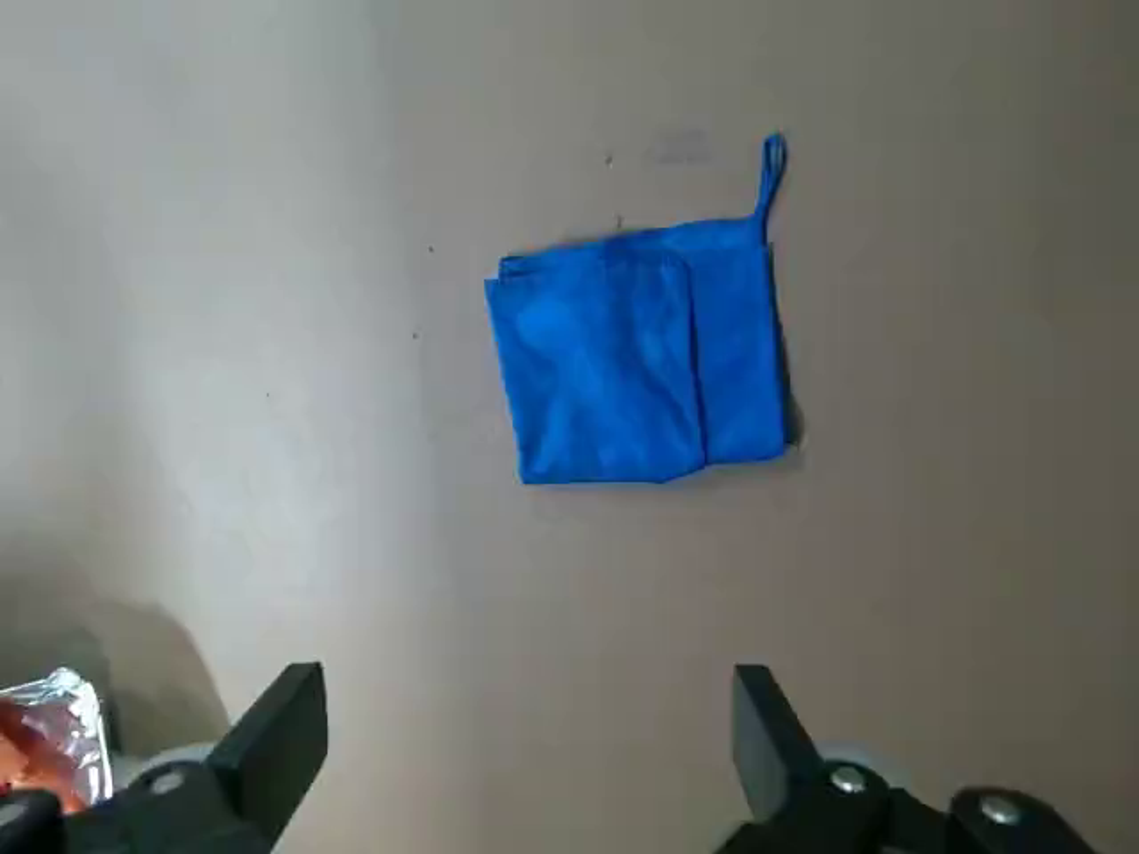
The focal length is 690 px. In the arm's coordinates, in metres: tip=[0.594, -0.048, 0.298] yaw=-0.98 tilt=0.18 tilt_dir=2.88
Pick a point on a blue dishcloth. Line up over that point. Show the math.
Blue dishcloth: at (639, 351)
Spot straight below the gripper: (623, 412)
Offset right in the image ≈ 0.010 m
Offset up in the image ≈ 0.038 m
Image right, in the arm's axes = (cos(yaw), sin(yaw)) = (cos(-0.98), sin(-0.98)) = (0.557, -0.830)
Image up, in the arm's axes = (-sin(yaw), cos(yaw)) = (0.830, 0.557)
Move = offset right · image right + offset up · image up = 0.010 · (0.557, -0.830) + 0.038 · (0.830, 0.557) = (0.037, 0.013) m
Target = tip + move = (0.594, -0.048) + (0.037, 0.013) = (0.631, -0.035) m
Length of the move = √(0.037² + 0.013²) = 0.039 m
Already lined up (within 0.02 m)? 0.039 ≥ 0.02, so no
